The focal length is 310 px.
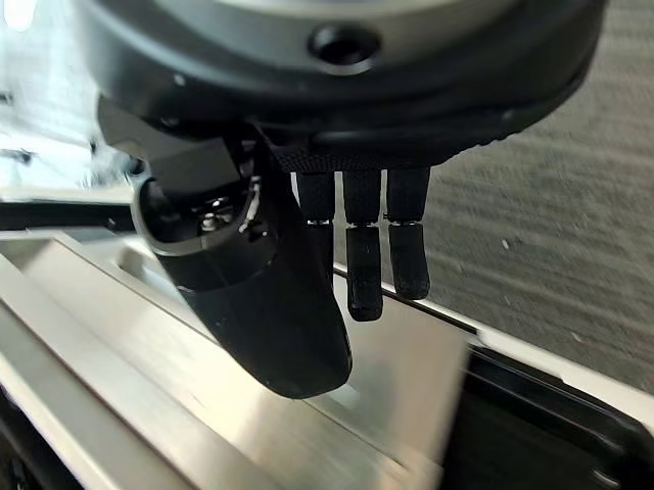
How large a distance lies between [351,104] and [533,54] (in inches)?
1.05

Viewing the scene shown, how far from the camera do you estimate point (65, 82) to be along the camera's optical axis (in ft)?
3.982

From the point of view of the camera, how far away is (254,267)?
61mm

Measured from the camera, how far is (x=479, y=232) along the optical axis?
57.1 cm

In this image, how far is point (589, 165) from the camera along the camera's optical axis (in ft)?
1.603

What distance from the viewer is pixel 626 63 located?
1.481 ft

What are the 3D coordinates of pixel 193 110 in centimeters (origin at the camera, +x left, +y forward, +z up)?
(2.1, 4.9, 2.3)

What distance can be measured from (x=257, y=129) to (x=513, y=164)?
598mm

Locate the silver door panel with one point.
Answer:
(257, 409)

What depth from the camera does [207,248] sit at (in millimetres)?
55

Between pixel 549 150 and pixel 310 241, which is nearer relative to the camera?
pixel 310 241

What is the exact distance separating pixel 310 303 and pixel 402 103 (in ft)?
0.154

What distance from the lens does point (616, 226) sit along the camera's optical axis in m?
0.481

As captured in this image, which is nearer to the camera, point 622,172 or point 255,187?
point 255,187

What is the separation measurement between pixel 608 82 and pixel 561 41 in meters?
0.624

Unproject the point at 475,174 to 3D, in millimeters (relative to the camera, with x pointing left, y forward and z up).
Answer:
(-270, 561, 150)

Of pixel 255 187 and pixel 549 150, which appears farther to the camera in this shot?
pixel 549 150

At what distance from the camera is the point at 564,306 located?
527 millimetres
